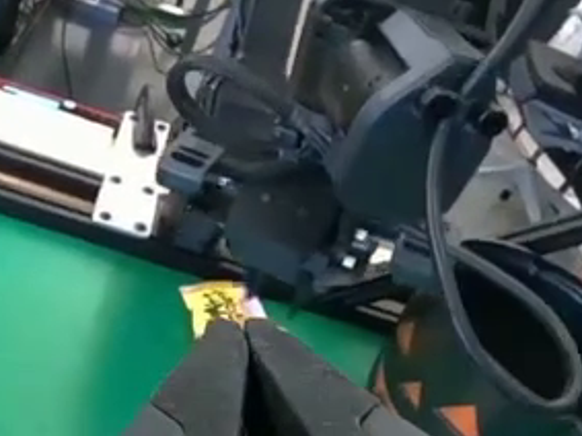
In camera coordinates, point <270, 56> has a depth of 50 cm.
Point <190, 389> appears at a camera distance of 8 cm.
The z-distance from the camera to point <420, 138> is 28 cm.
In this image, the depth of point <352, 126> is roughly 28 cm.
